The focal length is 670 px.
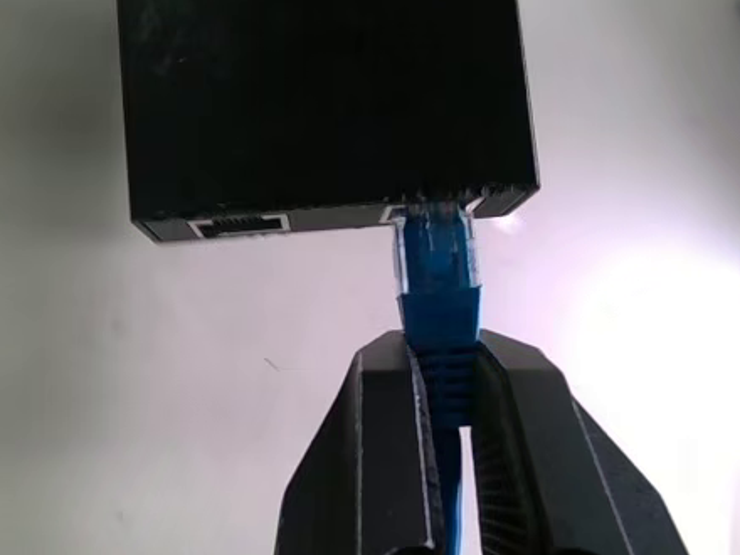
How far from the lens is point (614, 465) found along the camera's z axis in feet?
0.22

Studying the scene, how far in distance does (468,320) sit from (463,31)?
3.8 centimetres

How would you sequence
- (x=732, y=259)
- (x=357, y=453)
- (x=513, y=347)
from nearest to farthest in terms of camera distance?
(x=357, y=453)
(x=513, y=347)
(x=732, y=259)

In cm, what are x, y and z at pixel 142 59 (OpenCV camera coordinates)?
(-2.9, -2.8, 8.5)

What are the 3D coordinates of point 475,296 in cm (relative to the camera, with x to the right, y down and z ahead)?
(1.4, 0.3, 8.9)

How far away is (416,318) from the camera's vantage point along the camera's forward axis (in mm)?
89

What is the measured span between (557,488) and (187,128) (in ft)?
0.20

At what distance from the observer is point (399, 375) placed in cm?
8.0

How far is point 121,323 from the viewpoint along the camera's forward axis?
111 mm

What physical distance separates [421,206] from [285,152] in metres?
0.02

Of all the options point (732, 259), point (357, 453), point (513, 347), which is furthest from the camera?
point (732, 259)

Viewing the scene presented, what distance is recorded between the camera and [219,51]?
3.41 inches

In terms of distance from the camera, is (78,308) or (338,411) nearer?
(338,411)

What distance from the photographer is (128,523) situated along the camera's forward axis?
0.354ft

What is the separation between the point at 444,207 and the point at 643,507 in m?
0.04

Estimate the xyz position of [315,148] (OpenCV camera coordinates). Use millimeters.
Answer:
(-7, -17, 86)

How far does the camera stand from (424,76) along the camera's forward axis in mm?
89

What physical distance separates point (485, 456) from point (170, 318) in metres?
0.06

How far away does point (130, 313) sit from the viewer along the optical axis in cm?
11.2

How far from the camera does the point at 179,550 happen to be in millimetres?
111

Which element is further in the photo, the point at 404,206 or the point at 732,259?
the point at 732,259

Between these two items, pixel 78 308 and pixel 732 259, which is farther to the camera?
pixel 732 259
